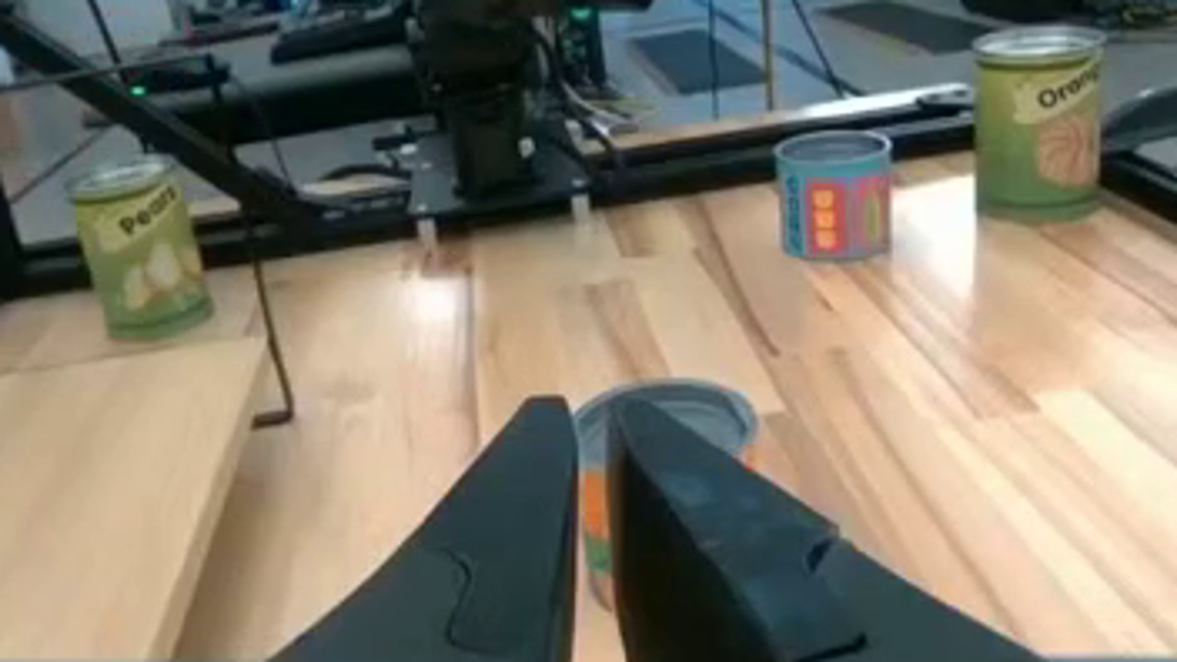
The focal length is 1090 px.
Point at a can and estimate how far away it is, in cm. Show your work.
Position in the image: (1034, 91)
Endpoints: (1038, 28), (1038, 218)
Size in pixels = 218 - 28 = 190 px
True size ≈ 10.8 cm
Distance from the camera = focal length × true size / size in pixels = 1090 × 10.8 / 190 = 62.0 cm
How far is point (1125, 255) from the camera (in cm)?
56.1
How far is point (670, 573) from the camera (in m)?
0.077
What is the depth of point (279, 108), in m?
1.098
